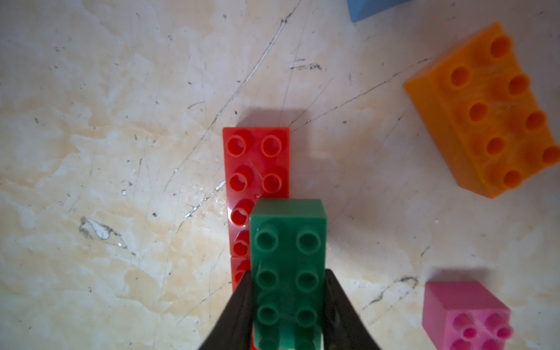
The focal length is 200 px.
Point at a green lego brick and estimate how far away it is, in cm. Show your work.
Location: (286, 222)
Edges: (253, 273), (324, 275)
Apparent span = √((324 − 253)² + (275 − 273)²) = 71 px
Physical span ≈ 3.0 cm
Distance = focal length × physical span ÷ apparent span = 200 × 3.0 ÷ 71 = 8.5 cm
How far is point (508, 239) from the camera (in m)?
0.118
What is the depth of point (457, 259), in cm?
12.2
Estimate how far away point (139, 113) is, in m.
0.115
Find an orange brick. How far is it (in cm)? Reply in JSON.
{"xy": [469, 92], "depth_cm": 8.6}
